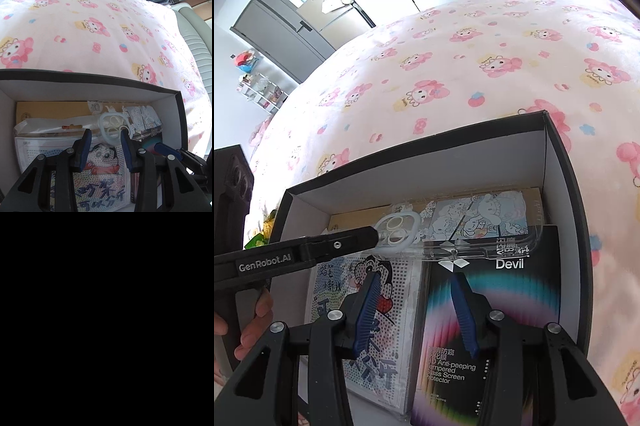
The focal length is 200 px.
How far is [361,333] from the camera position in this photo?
0.073 metres

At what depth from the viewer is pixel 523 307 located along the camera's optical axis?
11.7 centimetres

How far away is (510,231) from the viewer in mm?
143

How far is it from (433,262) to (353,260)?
0.093 metres

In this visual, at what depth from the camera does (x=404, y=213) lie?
20.2 cm

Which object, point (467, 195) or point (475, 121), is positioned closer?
point (467, 195)

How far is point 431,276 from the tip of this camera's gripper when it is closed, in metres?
0.031

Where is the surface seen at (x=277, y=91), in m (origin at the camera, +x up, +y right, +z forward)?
(1.510, -1.757, 1.588)

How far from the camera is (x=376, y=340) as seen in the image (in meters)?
0.151

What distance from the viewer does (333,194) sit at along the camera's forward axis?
0.716 feet

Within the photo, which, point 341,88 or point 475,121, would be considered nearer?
point 475,121

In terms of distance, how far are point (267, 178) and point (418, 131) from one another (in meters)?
0.543

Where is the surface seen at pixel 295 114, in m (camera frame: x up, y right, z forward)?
(0.396, -0.506, 0.605)

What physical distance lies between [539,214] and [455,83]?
262 mm

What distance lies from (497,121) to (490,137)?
0.013m

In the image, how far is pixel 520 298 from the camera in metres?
0.120

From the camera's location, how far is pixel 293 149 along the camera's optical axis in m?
0.462

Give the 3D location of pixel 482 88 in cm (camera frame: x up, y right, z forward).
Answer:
(19.0, 8.7, 25.8)

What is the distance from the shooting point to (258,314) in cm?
9.5

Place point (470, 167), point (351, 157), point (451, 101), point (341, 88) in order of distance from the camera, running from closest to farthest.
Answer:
point (470, 167) → point (451, 101) → point (351, 157) → point (341, 88)

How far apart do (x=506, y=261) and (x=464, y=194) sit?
0.075m

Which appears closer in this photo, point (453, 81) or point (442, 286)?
point (442, 286)

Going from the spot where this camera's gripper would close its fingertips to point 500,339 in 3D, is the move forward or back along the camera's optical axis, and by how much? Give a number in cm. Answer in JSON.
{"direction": "back", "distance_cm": 6.7}

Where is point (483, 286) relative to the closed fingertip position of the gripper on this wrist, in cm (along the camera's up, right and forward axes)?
(-0.9, 4.8, 0.8)

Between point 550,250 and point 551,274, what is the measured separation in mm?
18

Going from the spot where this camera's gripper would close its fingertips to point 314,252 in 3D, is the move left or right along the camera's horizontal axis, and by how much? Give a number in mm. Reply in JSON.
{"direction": "left", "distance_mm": 59}

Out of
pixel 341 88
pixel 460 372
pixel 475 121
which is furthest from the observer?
pixel 341 88
